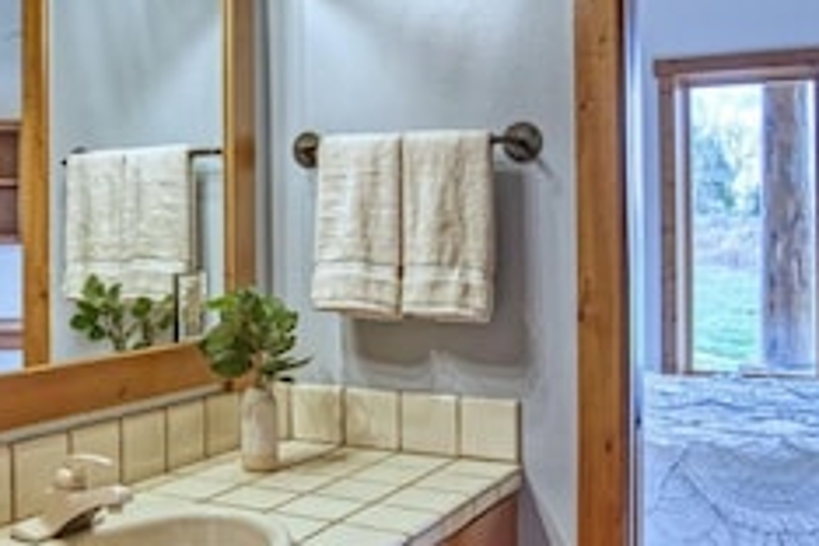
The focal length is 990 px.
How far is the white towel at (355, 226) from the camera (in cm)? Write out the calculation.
Edge pixels: (359, 134), (355, 318)
Real size ≈ 35.9 cm
Size in pixels = √((359 − 355)² + (318 − 134)²) = 184 px
Distance from the camera = focal length × real size / size in pixels = 990 × 35.9 / 184 = 193.2 cm
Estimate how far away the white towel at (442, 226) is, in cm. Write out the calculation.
Edge pixels: (449, 130), (447, 323)
Real size ≈ 35.8 cm
Size in pixels = √((449 − 447)² + (323 − 130)²) = 193 px
Distance from the camera = focal length × real size / size in pixels = 990 × 35.8 / 193 = 183.6 cm
